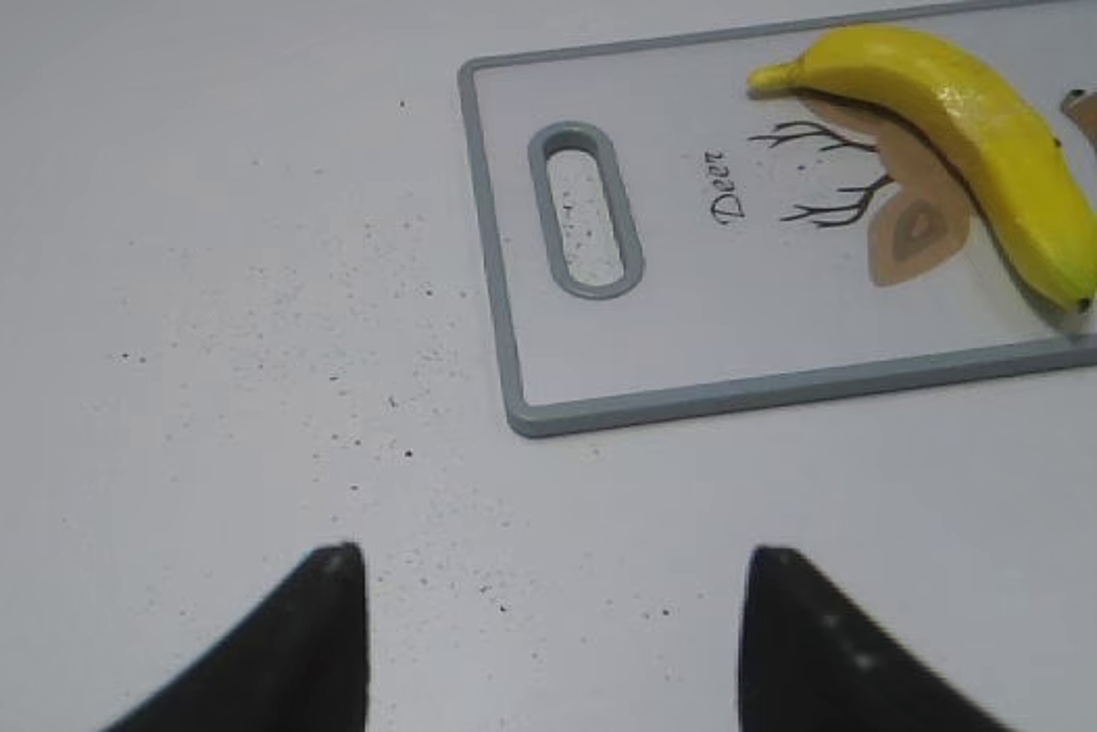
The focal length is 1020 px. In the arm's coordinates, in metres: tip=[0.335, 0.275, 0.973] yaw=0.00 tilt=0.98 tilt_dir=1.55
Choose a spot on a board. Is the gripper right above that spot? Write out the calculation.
Board: at (499, 301)
Spot straight below the gripper: below the image
Offset right in the image ≈ -0.013 m
Offset up in the image ≈ 0.225 m
Image right, in the arm's axes = (cos(yaw), sin(yaw)) = (cos(0.00), sin(0.00)) = (1.000, 0.000)
Image up, in the arm's axes = (-sin(yaw), cos(yaw)) = (0.000, 1.000)
Move = offset right · image right + offset up · image up = -0.013 · (1.000, 0.000) + 0.225 · (0.000, 1.000) = (-0.013, 0.225) m
Goal = tip + move = (0.335, 0.275) + (-0.013, 0.225) = (0.322, 0.500) m
Distance to move = √((-0.013)² + 0.225²) = 0.225 m
Lined up (within 0.02 m)? 0.225 ≥ 0.02, so no
